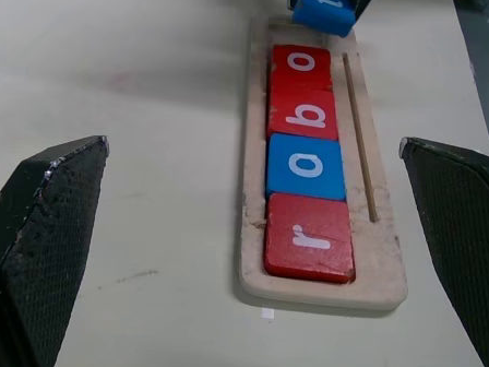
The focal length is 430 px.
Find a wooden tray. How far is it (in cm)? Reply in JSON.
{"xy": [380, 287], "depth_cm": 15.8}
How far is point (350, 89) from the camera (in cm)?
23.2
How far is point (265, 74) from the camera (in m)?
0.233
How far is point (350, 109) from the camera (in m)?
0.218
